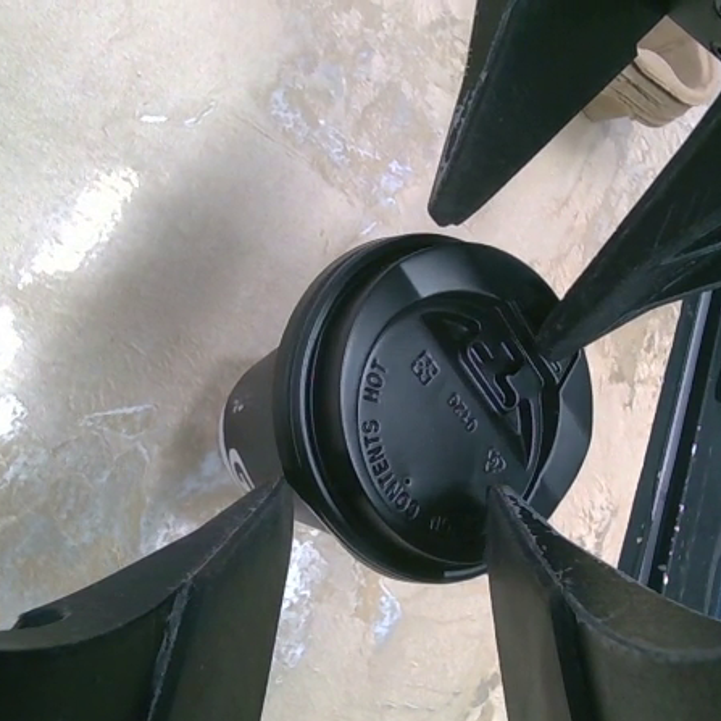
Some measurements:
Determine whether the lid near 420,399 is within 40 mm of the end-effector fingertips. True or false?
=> True
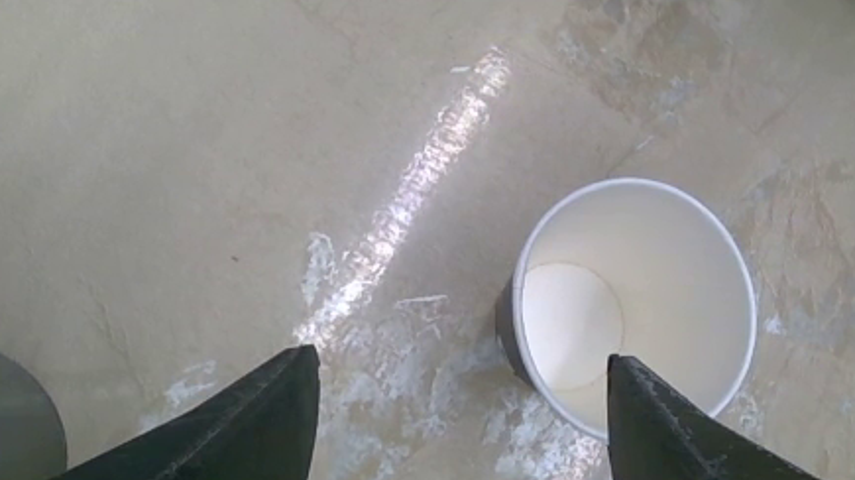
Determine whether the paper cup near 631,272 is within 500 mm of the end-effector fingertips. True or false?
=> True
